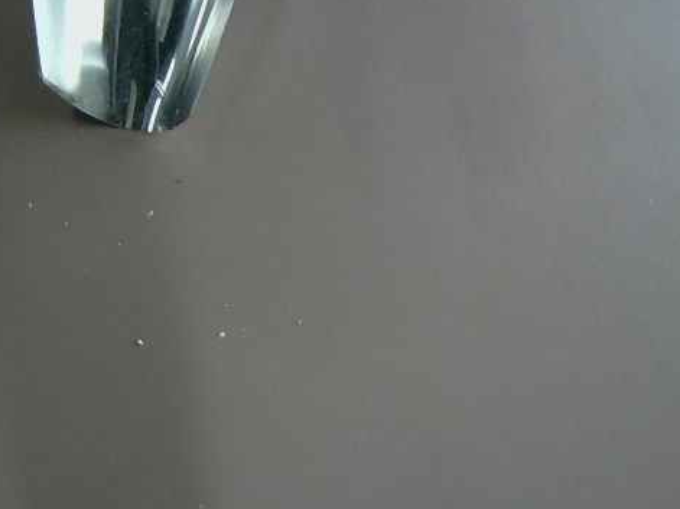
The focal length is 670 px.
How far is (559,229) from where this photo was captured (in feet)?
1.07

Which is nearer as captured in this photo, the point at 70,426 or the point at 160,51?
the point at 160,51

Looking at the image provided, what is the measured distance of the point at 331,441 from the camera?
1.100 feet

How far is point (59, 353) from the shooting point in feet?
1.09

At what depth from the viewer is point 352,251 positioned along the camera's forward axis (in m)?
0.33

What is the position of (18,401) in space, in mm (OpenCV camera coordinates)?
(-156, 71, 333)

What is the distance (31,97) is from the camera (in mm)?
320

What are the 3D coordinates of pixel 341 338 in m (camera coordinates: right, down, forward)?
(0.001, 0.041, 0.331)

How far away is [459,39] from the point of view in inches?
12.50

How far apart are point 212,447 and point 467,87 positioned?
0.711 feet

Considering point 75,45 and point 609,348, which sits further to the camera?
point 609,348

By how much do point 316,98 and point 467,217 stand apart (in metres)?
0.09

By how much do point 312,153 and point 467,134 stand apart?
0.248ft

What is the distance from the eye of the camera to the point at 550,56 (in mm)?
318

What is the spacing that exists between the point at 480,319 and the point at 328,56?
0.15 m

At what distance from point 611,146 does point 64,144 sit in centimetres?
26.4

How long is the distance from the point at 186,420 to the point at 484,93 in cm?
21.7

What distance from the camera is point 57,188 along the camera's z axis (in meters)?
0.32

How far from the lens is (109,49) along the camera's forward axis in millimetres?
298

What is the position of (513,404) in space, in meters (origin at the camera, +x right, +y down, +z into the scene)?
(0.087, 0.076, 0.334)

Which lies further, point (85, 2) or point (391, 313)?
point (391, 313)
